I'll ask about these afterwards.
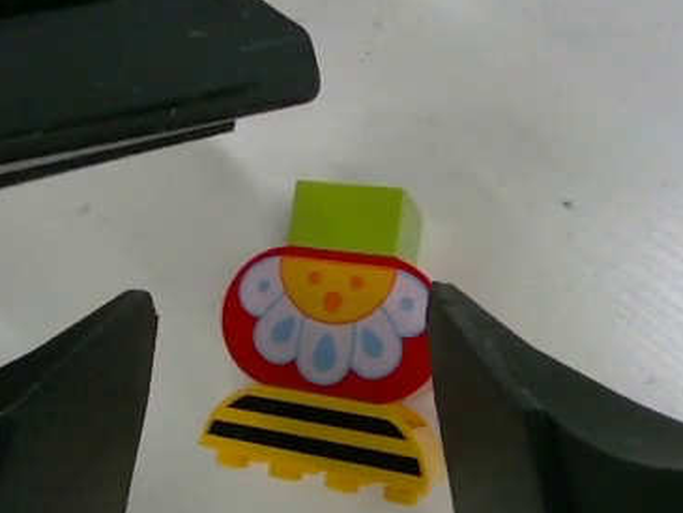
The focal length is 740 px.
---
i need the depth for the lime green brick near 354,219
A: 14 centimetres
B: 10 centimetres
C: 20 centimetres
C: 20 centimetres
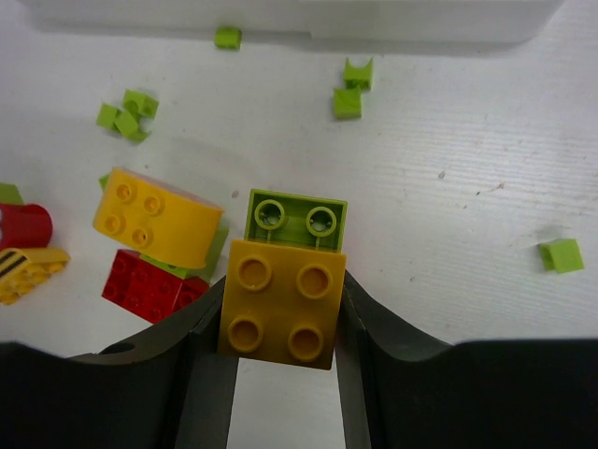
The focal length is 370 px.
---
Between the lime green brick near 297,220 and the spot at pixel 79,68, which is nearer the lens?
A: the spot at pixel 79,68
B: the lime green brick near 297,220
B: the lime green brick near 297,220
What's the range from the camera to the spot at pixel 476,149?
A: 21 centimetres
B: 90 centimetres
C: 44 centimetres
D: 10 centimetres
A: 21 centimetres
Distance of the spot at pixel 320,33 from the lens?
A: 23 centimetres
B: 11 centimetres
A: 23 centimetres
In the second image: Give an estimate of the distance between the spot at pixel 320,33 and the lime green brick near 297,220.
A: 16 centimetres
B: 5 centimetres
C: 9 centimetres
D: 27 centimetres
A: 16 centimetres
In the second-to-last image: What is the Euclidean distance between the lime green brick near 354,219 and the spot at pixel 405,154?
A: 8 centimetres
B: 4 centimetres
B: 4 centimetres
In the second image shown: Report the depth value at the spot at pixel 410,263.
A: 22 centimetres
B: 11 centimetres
A: 22 centimetres
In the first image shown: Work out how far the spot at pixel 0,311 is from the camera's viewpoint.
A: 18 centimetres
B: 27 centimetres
B: 27 centimetres
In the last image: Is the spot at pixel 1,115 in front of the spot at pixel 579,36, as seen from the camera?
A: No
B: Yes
A: No
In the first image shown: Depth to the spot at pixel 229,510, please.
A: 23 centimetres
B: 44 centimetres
A: 23 centimetres
